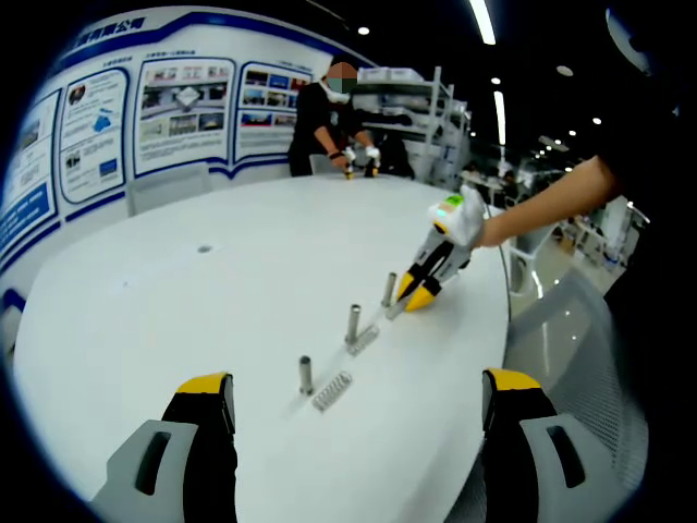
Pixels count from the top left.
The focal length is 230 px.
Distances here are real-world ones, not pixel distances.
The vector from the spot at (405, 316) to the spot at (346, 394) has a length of 16.3 cm.
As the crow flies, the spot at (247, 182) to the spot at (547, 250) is 442.5 cm.
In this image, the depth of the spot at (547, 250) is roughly 283.8 cm.
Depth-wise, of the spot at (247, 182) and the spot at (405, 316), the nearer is the spot at (405, 316).
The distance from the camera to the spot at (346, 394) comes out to 22.4 cm.
